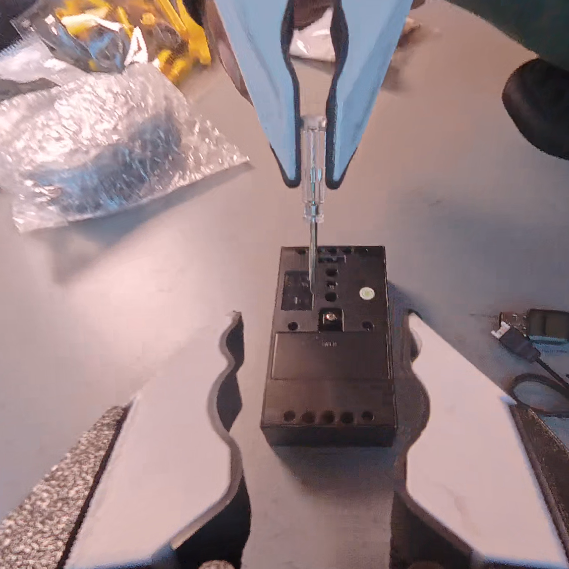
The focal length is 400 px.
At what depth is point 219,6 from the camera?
142 millimetres

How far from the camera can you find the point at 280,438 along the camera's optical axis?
166mm

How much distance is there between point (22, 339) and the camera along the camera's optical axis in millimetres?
234

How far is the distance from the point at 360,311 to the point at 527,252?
0.404 feet

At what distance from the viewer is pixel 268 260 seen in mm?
254

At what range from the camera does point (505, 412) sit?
0.269ft

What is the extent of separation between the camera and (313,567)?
138mm

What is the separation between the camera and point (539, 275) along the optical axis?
0.724 feet

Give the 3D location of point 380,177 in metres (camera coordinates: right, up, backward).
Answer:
(0.071, 0.072, -0.296)

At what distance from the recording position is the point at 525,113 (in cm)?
31.0

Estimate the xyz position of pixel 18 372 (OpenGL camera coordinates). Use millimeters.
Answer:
(-136, -49, -220)

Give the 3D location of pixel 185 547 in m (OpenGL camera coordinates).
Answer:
(-0.016, -0.042, -0.059)

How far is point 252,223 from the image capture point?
0.279 metres
